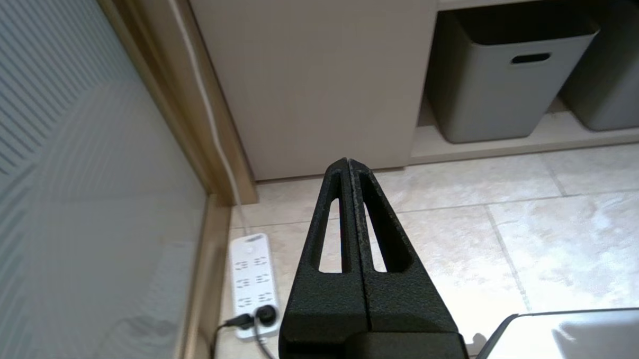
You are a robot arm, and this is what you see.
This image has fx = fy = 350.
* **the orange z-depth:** No orange visible
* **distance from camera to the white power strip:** 29.1 inches
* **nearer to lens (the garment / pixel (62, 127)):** No garment in view
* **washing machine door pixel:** Washing machine door not found
